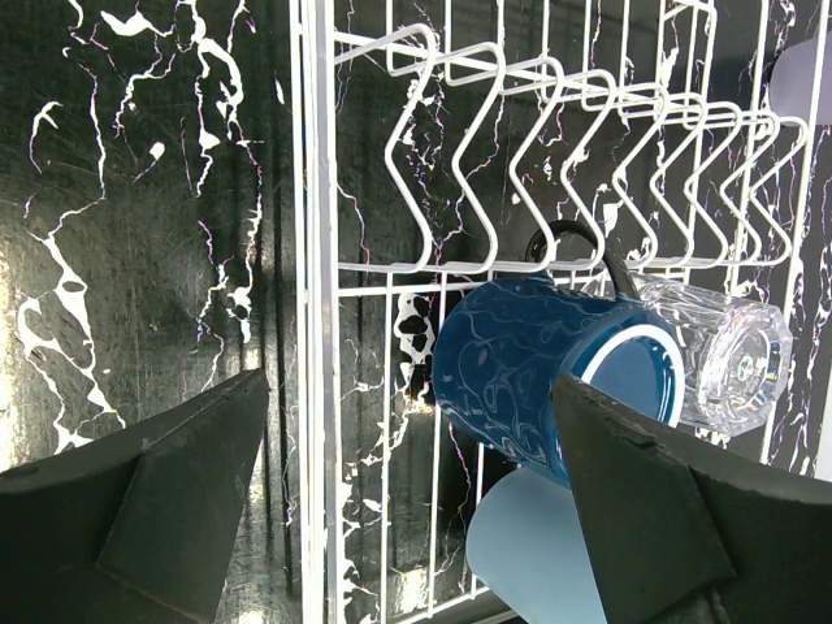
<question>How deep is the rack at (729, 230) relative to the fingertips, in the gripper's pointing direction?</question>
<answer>231 mm.</answer>
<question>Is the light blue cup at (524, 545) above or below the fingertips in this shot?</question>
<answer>Below.</answer>
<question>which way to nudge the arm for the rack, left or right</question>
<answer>Right.</answer>
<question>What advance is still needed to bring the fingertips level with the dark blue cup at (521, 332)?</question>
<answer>54 mm.</answer>
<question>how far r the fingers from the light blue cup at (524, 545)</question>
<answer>163 mm.</answer>
